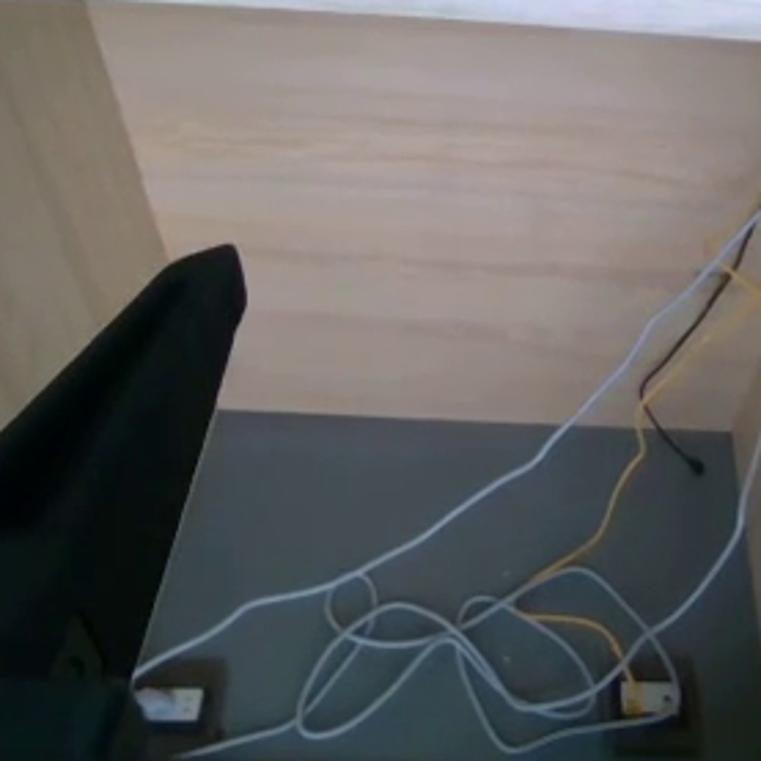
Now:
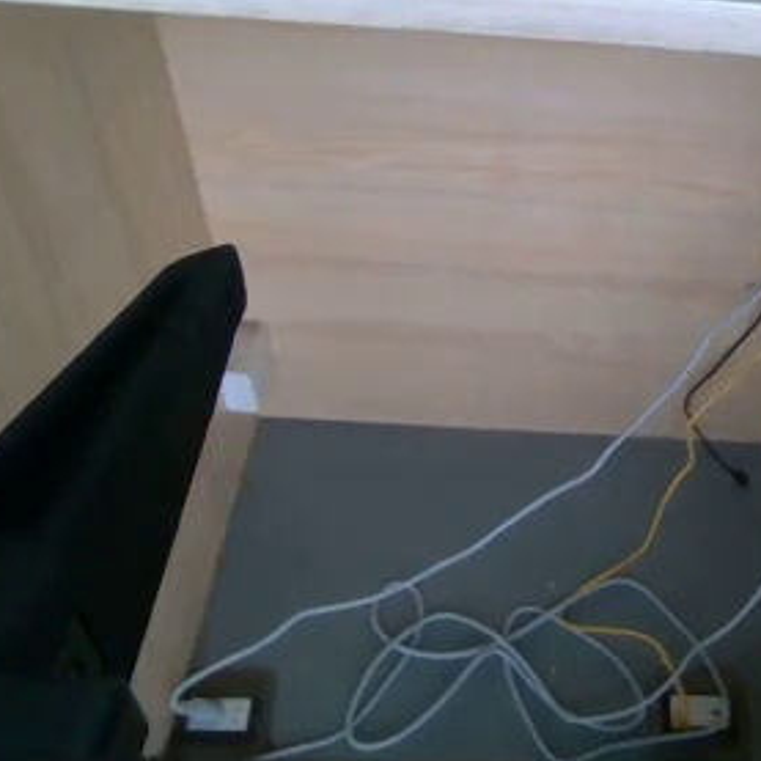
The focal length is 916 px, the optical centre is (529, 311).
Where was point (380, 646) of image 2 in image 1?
[332, 636]
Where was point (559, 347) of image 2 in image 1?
[510, 337]
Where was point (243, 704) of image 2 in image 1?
[194, 694]
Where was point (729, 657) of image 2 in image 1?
[679, 644]
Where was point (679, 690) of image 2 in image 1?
[629, 677]
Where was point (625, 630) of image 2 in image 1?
[576, 618]
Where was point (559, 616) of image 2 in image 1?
[512, 605]
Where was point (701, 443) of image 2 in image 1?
[656, 432]
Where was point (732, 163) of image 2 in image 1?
[670, 150]
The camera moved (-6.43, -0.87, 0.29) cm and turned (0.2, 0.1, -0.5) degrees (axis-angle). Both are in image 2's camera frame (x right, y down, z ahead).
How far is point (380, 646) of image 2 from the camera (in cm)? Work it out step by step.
In image 1: (332, 636)
Lens distortion: small
Corrected for the turn = (332, 636) rotated by (-0.2, -0.1, 0.5) degrees = (327, 638)
Disparity in x = 327 - 380 = -53 px
Pixels from centre = 327 - 529 = -202 px
Depth = (focal length * move right - pixels from centre * move ahead) / disparity = (916 * (-6.43) - (-202) * 0.29) / (-53) = (-5889.88 - (-58.58)) / (-53) = -5831.3 / (-53) = 110.0 cm
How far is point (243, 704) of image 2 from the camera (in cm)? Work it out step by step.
In image 1: (194, 694)
Lens distortion: small
Corrected for the turn = (194, 694) rotated by (-0.2, -0.1, 0.5) degrees = (188, 695)
Disparity in x = 188 - 243 = -55 px
Pixels from centre = 188 - 529 = -341 px
Depth = (focal length * move right - pixels from centre * move ahead) / disparity = (916 * (-6.43) - (-341) * 0.29) / (-55) = (-5889.88 - (-98.89)) / (-55) = -5790.99 / (-55) = 105.3 cm
